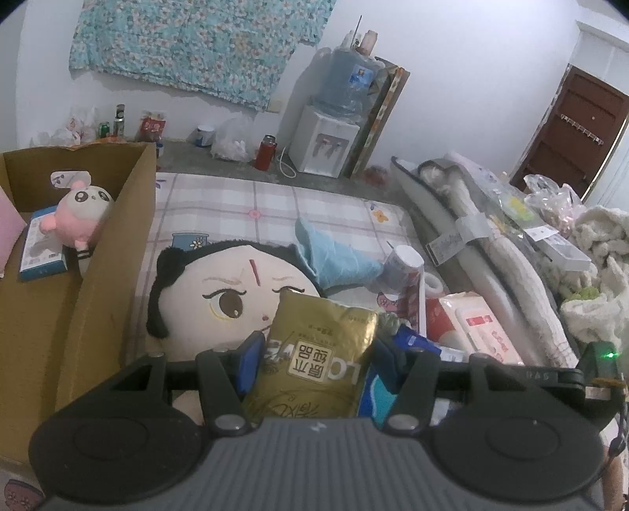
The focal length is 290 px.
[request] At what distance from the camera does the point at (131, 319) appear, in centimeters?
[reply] 24.9 centimeters.
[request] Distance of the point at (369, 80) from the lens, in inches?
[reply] 52.3 inches.
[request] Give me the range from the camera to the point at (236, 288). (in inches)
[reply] 8.1 inches.
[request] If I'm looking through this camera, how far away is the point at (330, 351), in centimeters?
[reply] 12.6 centimeters.
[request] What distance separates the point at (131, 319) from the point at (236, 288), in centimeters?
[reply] 13.8 centimeters.
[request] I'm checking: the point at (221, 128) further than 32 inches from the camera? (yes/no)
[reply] Yes.
